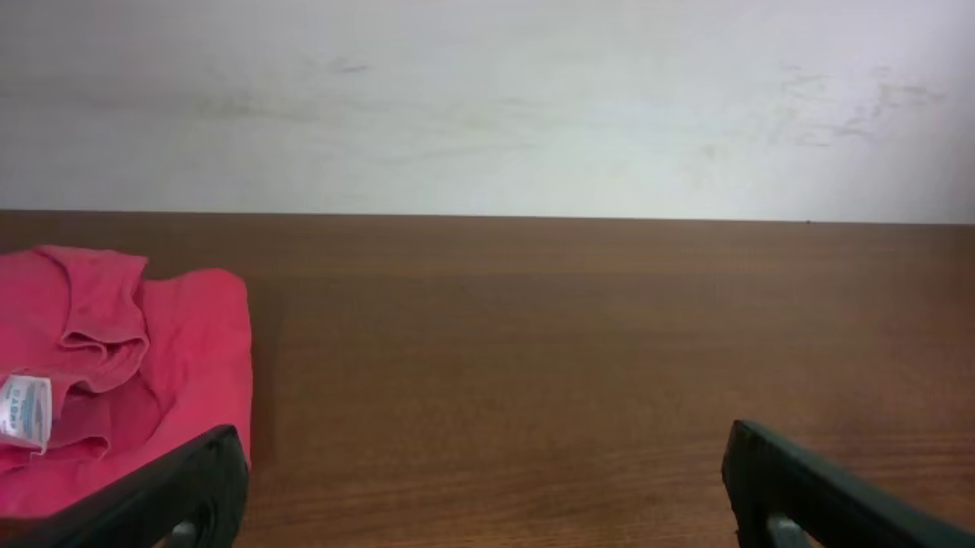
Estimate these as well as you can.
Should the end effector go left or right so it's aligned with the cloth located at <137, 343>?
left

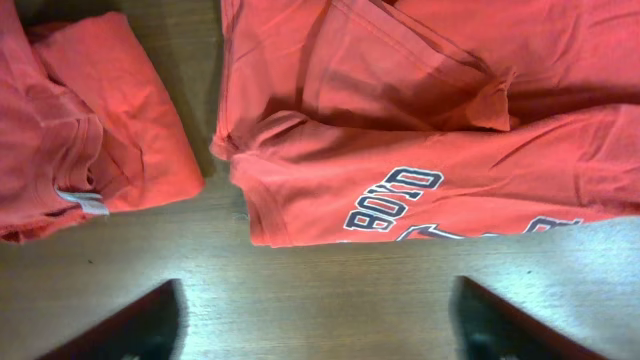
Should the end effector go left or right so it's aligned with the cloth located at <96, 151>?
left

